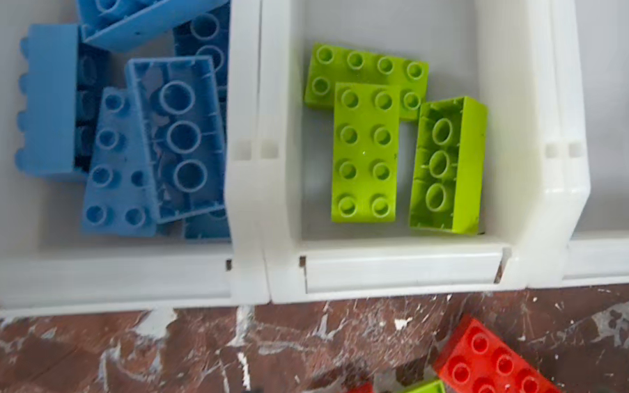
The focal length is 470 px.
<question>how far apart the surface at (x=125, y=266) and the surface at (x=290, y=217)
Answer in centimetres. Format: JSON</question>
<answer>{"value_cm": 7.0}</answer>
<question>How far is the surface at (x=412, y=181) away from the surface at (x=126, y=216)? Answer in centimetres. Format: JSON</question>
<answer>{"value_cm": 13.5}</answer>
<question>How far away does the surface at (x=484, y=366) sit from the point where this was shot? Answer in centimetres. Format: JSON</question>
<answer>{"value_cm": 22.8}</answer>
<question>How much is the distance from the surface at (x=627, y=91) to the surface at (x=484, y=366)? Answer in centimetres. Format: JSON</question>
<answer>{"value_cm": 17.6}</answer>
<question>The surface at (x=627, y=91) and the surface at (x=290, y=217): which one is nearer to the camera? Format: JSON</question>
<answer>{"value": "surface at (x=290, y=217)"}</answer>
